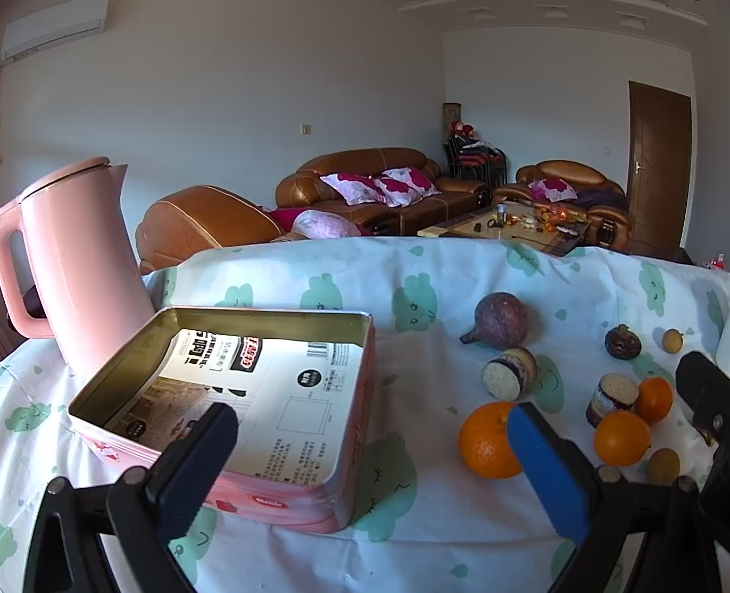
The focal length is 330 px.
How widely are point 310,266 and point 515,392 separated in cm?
22.3

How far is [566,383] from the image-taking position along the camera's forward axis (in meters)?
0.217

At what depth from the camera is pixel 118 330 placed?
0.273 meters

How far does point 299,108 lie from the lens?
8.132 feet

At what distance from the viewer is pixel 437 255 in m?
0.314

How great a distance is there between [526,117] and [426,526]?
4586 millimetres

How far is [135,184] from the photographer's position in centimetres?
169.7

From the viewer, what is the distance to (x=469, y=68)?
357.3cm

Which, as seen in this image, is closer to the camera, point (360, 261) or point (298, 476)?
point (298, 476)

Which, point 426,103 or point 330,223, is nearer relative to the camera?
point 330,223

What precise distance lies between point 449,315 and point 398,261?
71 millimetres

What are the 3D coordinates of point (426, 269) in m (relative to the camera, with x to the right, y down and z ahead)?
(0.059, -0.026, 0.311)

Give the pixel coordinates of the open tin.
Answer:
(232, 401)

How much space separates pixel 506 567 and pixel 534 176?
406.8 cm

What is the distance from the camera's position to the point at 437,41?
352.0 cm

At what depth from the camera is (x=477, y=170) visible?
363.0 cm

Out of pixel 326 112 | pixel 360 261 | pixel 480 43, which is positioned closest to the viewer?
pixel 360 261

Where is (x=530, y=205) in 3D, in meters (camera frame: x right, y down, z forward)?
(1.676, -0.945, 2.922)
